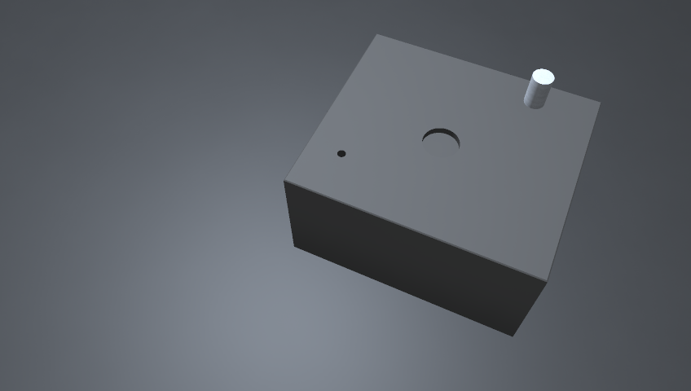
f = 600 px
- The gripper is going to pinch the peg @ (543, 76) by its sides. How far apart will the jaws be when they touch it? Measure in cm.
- 1.0 cm
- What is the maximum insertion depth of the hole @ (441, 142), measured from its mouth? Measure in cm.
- 0.3 cm
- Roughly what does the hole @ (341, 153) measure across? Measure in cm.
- 0.4 cm
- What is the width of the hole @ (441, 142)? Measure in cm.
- 1.7 cm
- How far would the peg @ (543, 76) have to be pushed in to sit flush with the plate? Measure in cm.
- 1.7 cm
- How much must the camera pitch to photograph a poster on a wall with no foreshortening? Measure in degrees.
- 56°
